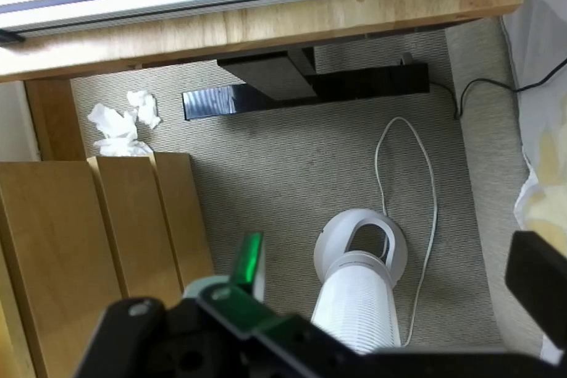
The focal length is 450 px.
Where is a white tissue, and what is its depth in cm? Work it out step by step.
Position in the image: (140, 98)
Endpoints: (136, 91), (156, 126)
Size in pixels = √((156 − 136)² + (126 − 91)²) = 40 px
Actual size ≈ 11.5 cm
Depth = focal length × actual size / size in pixels = 450 × 11.5 / 40 = 129.4 cm
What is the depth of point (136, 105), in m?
1.307
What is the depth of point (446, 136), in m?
1.168
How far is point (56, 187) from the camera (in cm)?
69.1
